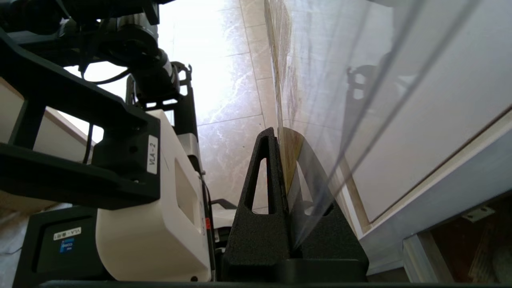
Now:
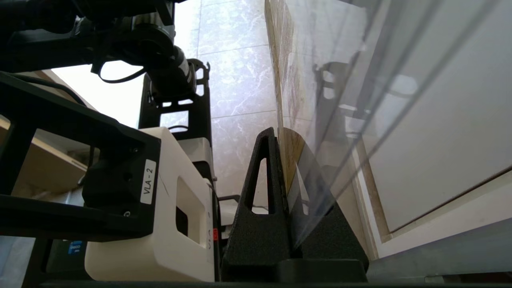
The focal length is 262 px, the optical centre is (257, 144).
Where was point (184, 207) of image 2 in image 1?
[180, 194]
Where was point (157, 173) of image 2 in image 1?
[159, 148]
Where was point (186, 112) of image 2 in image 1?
[171, 111]
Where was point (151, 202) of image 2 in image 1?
[157, 172]
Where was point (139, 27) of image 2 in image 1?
[124, 28]
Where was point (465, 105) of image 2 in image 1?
[425, 93]
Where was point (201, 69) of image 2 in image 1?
[183, 71]
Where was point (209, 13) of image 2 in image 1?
[182, 25]
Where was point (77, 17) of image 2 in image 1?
[62, 19]
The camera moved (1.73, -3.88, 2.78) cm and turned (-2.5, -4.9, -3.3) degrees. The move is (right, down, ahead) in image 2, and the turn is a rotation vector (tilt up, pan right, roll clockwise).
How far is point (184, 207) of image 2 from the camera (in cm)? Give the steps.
Match in image 1: (180, 194)
Lens distortion: small
Corrected for the turn = (180, 194) rotated by (2.5, 4.9, 3.3) degrees = (202, 178)
Disparity in y = 178 - 207 = -29 px
Pixels from centre = 178 - 144 = 34 px
Depth = (focal length * move down - pixels from centre * move ahead) / disparity = (262 * (-3.88) - 34 * 2.78) / (-29) = (-1016.56 - 94.52) / (-29) = -1111.08 / (-29) = 38.3 cm
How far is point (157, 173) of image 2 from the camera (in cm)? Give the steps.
Match in image 1: (159, 148)
Lens distortion: small
Corrected for the turn = (159, 148) rotated by (2.5, 4.9, 3.3) degrees = (184, 132)
Disparity in y = 132 - 173 = -41 px
Pixels from centre = 132 - 144 = -12 px
Depth = (focal length * move down - pixels from centre * move ahead) / disparity = (262 * (-3.88) - (-12) * 2.78) / (-41) = (-1016.56 - (-33.36)) / (-41) = -983.2 / (-41) = 24.0 cm
